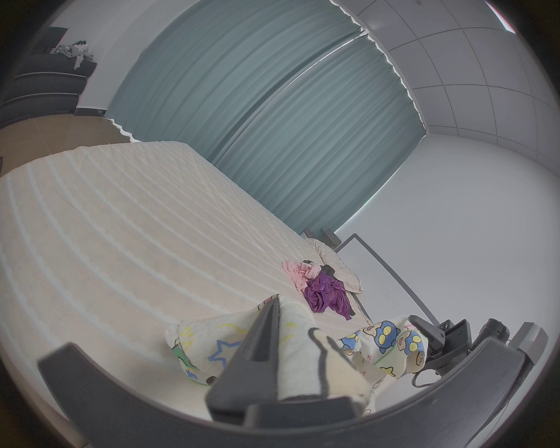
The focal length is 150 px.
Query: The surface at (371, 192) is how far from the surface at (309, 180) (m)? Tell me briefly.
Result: Around 0.97 m, point to point.
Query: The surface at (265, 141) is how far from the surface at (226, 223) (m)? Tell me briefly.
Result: Around 1.14 m, point to point.
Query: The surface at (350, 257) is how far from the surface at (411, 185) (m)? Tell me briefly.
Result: Around 1.20 m, point to point.
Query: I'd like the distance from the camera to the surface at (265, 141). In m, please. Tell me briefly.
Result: 1.42 m.
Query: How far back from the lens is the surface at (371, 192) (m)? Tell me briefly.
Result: Somewhere near 1.89 m.
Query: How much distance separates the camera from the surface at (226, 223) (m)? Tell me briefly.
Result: It's 0.66 m away.
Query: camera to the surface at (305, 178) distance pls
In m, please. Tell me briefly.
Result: The surface at (305, 178) sits about 1.67 m away.
